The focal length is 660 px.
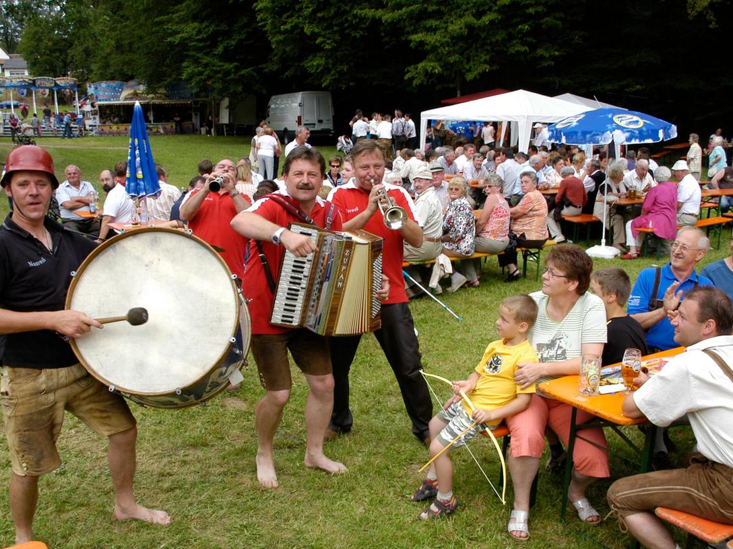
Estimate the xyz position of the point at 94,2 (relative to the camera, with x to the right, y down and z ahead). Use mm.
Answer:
(-22201, -22301, 55017)

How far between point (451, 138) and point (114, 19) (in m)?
34.7

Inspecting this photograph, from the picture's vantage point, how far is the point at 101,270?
9.94 ft

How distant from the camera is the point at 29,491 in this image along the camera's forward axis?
314cm

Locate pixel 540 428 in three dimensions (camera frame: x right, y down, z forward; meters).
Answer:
(0.94, 0.83, 3.54)

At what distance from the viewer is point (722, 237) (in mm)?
12059

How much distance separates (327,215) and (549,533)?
2.17m

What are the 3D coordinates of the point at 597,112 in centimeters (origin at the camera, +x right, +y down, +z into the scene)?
(423, -296, 1193)

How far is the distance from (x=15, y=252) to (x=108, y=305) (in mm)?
436

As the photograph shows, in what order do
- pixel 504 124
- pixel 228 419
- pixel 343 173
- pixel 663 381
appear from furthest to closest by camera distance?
pixel 504 124 → pixel 343 173 → pixel 228 419 → pixel 663 381

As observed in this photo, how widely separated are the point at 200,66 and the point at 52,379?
1331 inches

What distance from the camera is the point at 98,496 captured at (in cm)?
394

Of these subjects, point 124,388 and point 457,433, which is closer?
point 124,388

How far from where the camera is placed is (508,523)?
3.53 metres

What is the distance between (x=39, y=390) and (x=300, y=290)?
50.5 inches

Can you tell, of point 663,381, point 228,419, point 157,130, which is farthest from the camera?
point 157,130

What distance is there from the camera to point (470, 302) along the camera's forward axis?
26.4 ft

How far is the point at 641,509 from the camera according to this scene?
2.96 metres

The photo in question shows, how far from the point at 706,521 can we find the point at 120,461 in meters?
2.81

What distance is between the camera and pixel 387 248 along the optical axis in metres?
4.22

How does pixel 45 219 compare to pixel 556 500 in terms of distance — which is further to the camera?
pixel 556 500

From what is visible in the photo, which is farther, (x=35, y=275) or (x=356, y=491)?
(x=356, y=491)

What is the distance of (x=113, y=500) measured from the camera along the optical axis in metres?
3.90
